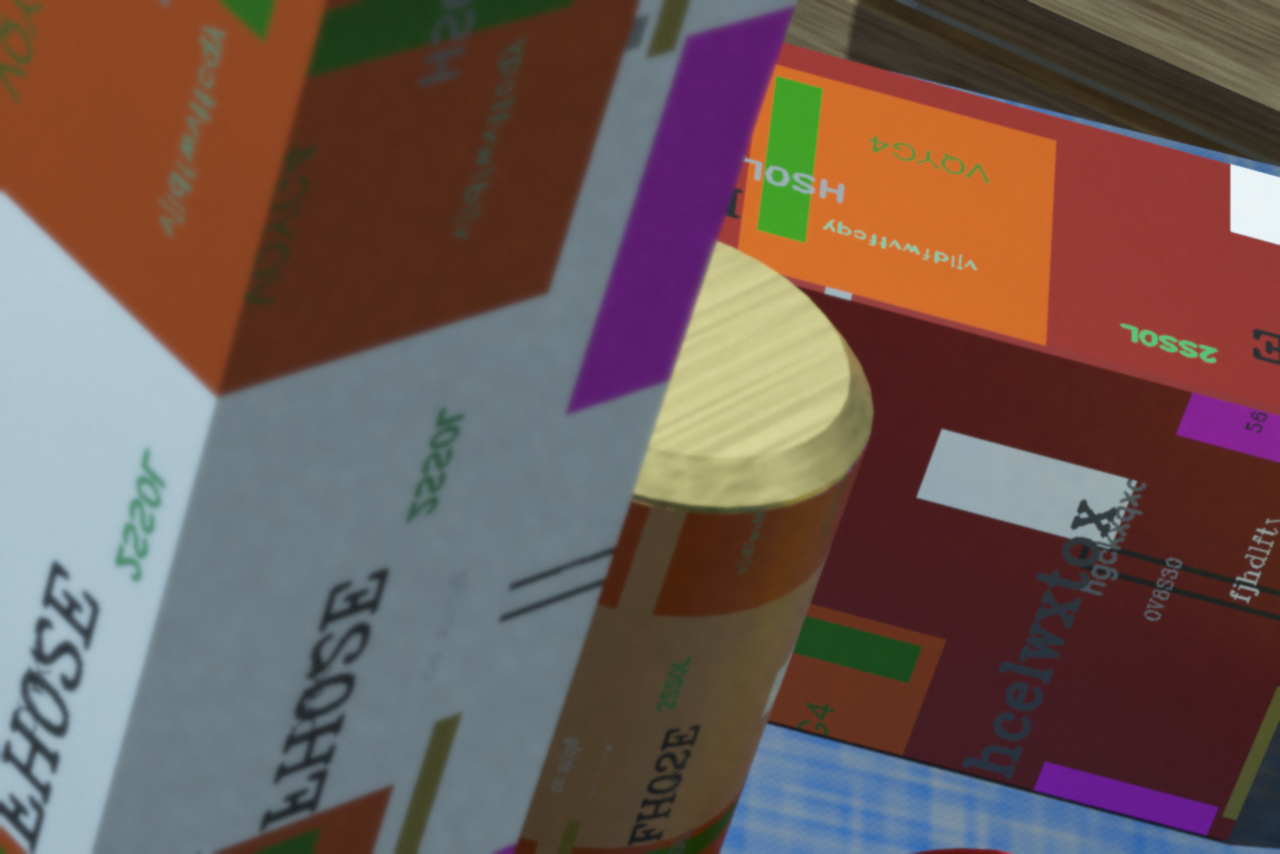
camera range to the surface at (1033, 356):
81 centimetres.
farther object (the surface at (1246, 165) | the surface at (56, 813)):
The surface at (1246, 165).
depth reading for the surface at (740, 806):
83 centimetres.
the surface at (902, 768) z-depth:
85 centimetres.
